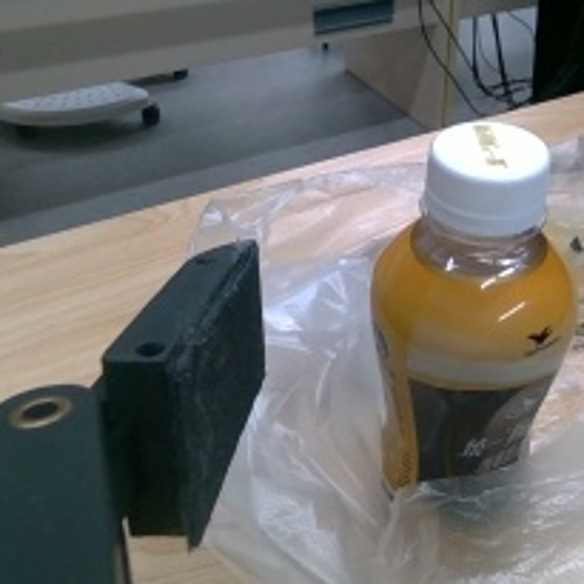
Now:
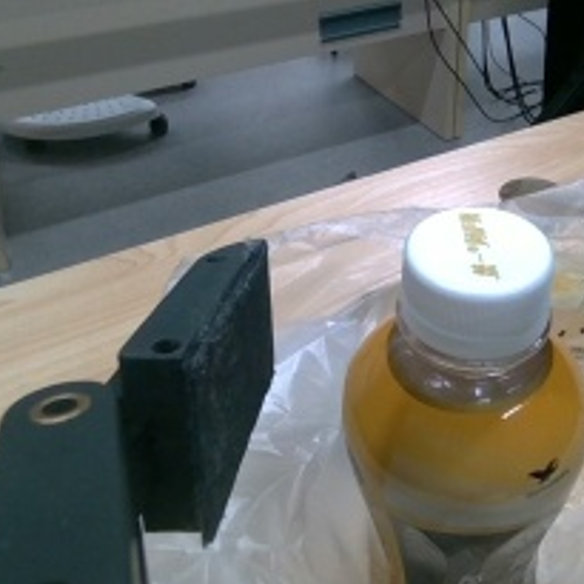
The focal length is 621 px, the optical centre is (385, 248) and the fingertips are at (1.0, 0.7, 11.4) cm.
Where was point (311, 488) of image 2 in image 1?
[335, 382]
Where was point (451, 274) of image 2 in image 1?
[470, 165]
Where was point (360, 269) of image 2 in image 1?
[367, 220]
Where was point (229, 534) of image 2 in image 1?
[261, 420]
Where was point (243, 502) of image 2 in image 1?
[273, 397]
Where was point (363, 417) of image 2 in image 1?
[388, 300]
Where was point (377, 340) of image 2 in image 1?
[401, 240]
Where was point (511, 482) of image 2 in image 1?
[513, 343]
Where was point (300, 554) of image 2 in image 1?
[327, 434]
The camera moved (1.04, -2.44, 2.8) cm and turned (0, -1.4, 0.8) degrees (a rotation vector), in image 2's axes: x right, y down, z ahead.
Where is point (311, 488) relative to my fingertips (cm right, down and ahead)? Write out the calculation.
Match in image 1: (335, 382)
Lens distortion: small
Without the rotation = (335, 382) rotated by (0, 1.4, -0.8) degrees = (352, 382)
Parallax in y = 382 - 488 = -106 px
Pixels from centre = 382 - 248 = 134 px
Depth = (focal length * move down - pixels from centre * move ahead) / parallax = (621 * (-2.44) - 134 * 2.8) / (-106) = (-1515.24 - 375.2) / (-106) = -1890.44 / (-106) = 17.8 cm
Right of the camera = (x - centre x) * depth / focal length = (311 - 385) * 17.8 / 621 = -2.1 cm
Down from the camera = (y - centre y) * depth / focal length = (488 - 248) * 17.8 / 621 = 6.9 cm
From the fingertips = (right, down, depth) - fingertips = (-2.1, 6.9, 17.8) - (1.0, 0.7, 11.4) = (-3.1, 6.2, 6.4) cm
Would the fingertips close on that exact spot? no
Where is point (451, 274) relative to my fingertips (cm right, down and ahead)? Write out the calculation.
Match in image 1: (470, 165)
Lens distortion: small
Without the rotation = (470, 165) rotated by (0, 1.4, -0.8) degrees = (484, 163)
Parallax in y = 163 - 274 = -111 px
Pixels from centre = 163 - 248 = -85 px
Depth = (focal length * move down - pixels from centre * move ahead) / parallax = (621 * (-2.44) - (-85) * 2.8) / (-111) = (-1515.24 - (-238)) / (-111) = -1277.24 / (-111) = 11.5 cm
Right of the camera = (x - centre x) * depth / focal length = (451 - 385) * 11.5 / 621 = 1.2 cm
Down from the camera = (y - centre y) * depth / focal length = (274 - 248) * 11.5 / 621 = 0.5 cm
From the fingertips = (right, down, depth) - fingertips = (1.2, 0.5, 11.5) - (1.0, 0.7, 11.4) = (0.2, -0.2, 0.1) cm
Would the fingertips close on that exact spot? yes
